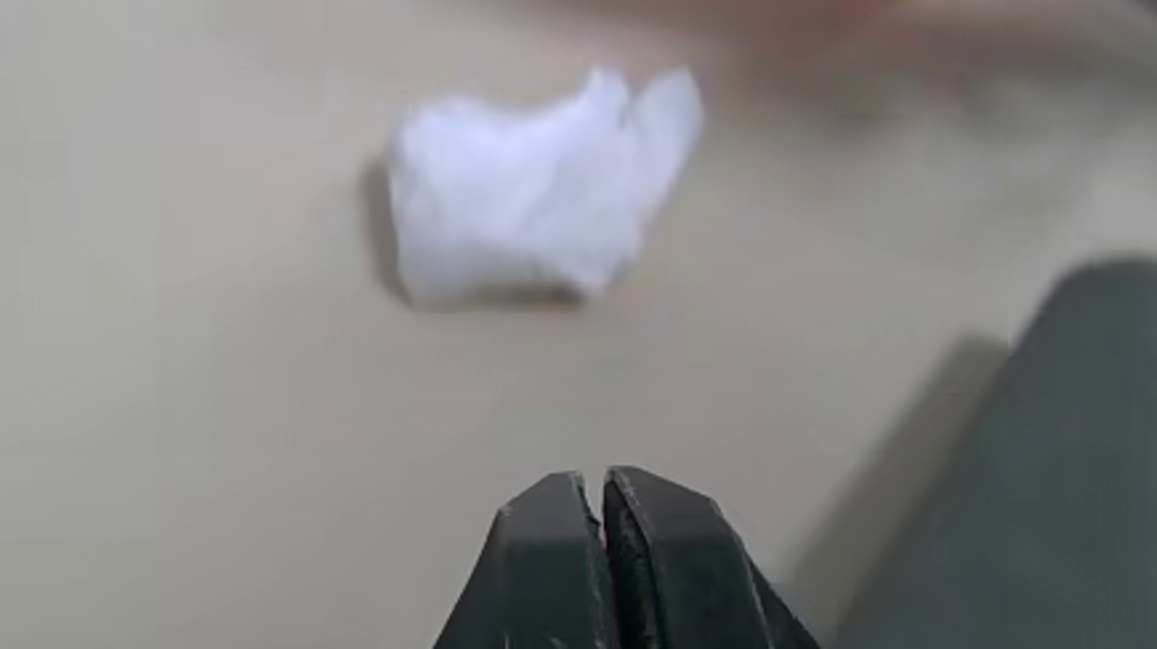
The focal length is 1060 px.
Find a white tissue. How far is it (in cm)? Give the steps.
Location: (512, 200)
Edge pixels: (392, 191), (674, 180)
Size in the image = sqrt((674 - 392)**2 + (191 - 180)**2) = 282 px
True size ~ 7.2 cm
Depth = focal length * true size / size in the image = 1060 * 7.2 / 282 = 27.1 cm
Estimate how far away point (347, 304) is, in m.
0.251
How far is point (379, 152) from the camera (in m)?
0.294
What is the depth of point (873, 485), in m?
0.205
